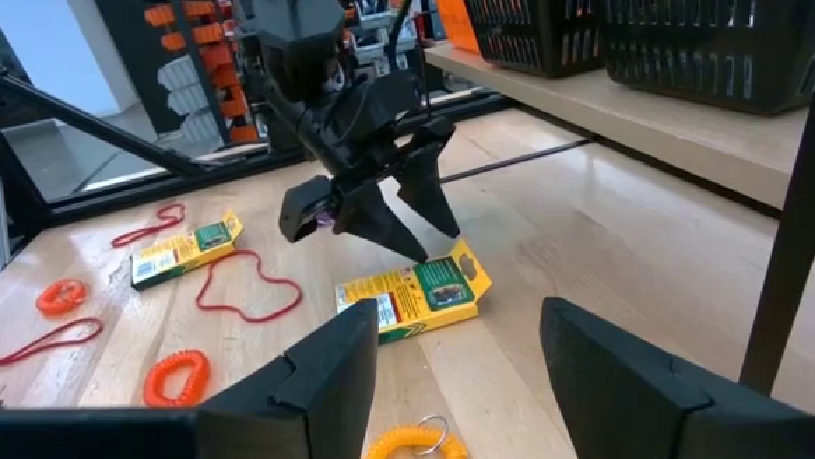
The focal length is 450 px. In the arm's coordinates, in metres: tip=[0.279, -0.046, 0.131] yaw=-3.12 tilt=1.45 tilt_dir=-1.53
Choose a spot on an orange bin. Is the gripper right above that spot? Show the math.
Orange bin: pixel (450, 6)
Going straight down, the gripper lands: below the picture
Offset right in the picture: about 0.032 m
Offset up in the picture: about 0.348 m
Picture right, in the arm's axes = (cos(yaw), sin(yaw)) = (cos(-3.12), sin(-3.12)) = (-1.000, -0.022)
Picture up, in the arm's axes = (-sin(yaw), cos(yaw)) = (0.022, -1.000)
Move = offset right * picture right + offset up * picture up = 0.032 * (-1.000, -0.022) + 0.348 * (0.022, -1.000) = (-0.024, -0.349) m
Goal = tip + move = (0.279, -0.046) + (-0.024, -0.349) = (0.255, -0.395) m
Distance to move = sqrt((-0.024)^2 + (-0.349)^2) = 0.350 m
Lined up (within 0.02 m)? 0.350 >= 0.02, so no
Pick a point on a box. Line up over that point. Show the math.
Box: pixel (429, 293)
Going straight down, the gripper lands: below the picture
Offset right in the picture: about -0.022 m
Offset up in the picture: about 0.188 m
Picture right, in the arm's axes = (cos(yaw), sin(yaw)) = (cos(-3.12), sin(-3.12)) = (-1.000, -0.022)
Picture up, in the arm's axes = (-sin(yaw), cos(yaw)) = (0.022, -1.000)
Move = offset right * picture right + offset up * picture up = -0.022 * (-1.000, -0.022) + 0.188 * (0.022, -1.000) = (0.026, -0.188) m
Goal = tip + move = (0.279, -0.046) + (0.026, -0.188) = (0.305, -0.234) m
Distance to move = sqrt(0.026^2 + (-0.188)^2) = 0.190 m
Lined up already (within 0.02 m)? 0.190 >= 0.02, so no
